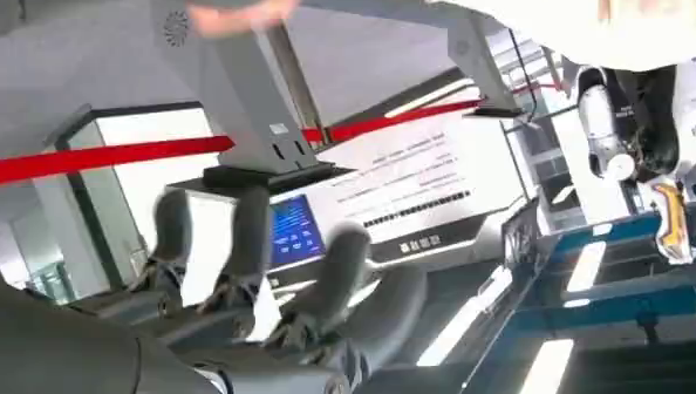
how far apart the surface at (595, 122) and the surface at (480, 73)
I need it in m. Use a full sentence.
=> The surface at (595, 122) and the surface at (480, 73) sit about 1.72 m from each other.
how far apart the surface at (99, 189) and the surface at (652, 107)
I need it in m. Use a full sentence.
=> The surface at (99, 189) and the surface at (652, 107) sit about 3.02 m from each other.
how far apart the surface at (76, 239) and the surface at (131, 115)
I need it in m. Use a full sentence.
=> The surface at (76, 239) and the surface at (131, 115) sit about 1.00 m from each other.
